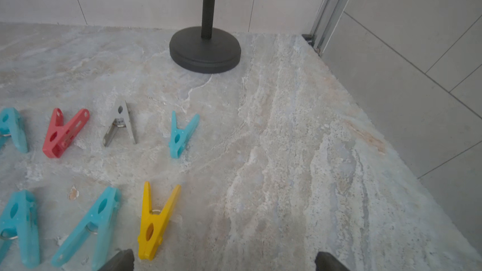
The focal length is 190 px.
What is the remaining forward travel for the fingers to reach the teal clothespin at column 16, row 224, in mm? 32mm ahead.
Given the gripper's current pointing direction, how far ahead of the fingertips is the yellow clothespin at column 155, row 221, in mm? 40mm ahead.
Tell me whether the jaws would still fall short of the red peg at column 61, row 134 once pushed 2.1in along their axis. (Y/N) Y
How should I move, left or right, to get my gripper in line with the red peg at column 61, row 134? Left, as far as I can tell.
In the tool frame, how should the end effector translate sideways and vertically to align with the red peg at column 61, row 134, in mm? You'd move 152mm to the left and 21mm up.
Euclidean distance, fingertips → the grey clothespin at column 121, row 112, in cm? The grey clothespin at column 121, row 112 is 18.5cm away.
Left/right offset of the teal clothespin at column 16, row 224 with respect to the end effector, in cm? About 14.4cm to the left.
